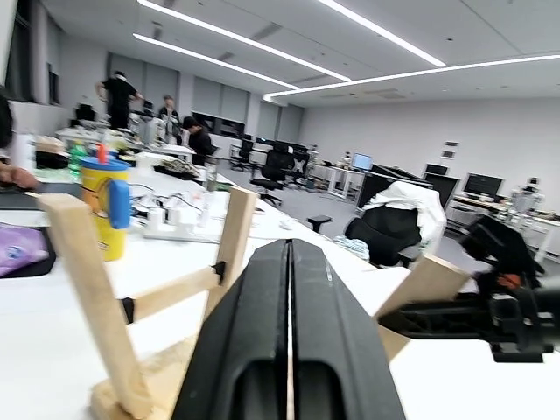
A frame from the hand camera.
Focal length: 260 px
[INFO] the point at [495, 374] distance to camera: 440 millimeters
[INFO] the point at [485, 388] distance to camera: 405 millimeters
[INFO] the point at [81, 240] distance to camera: 178 millimeters
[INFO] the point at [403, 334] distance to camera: 215 millimeters
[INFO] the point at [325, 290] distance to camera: 68 millimeters
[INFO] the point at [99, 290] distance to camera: 193 millimeters
